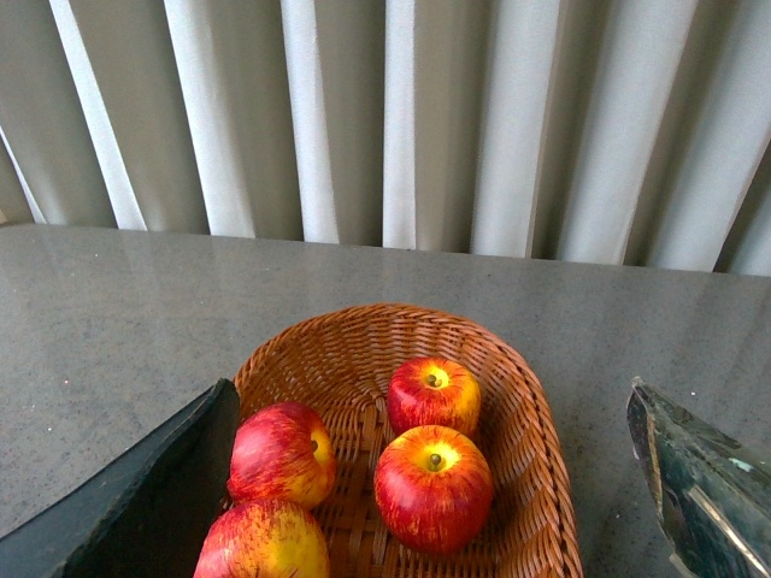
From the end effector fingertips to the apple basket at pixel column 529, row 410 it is 260 mm.
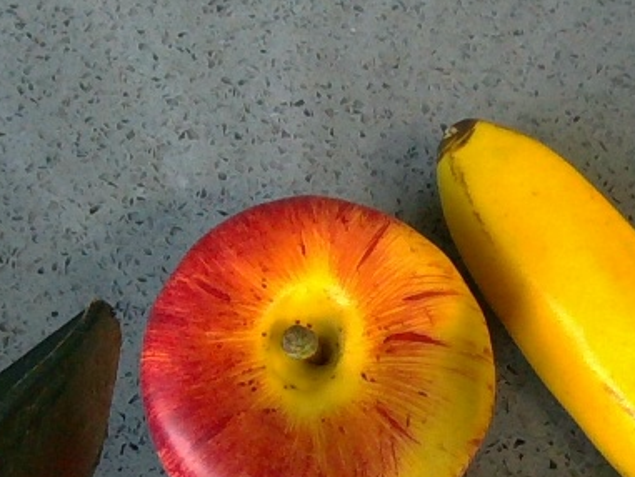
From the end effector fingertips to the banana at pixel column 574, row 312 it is 66 mm.
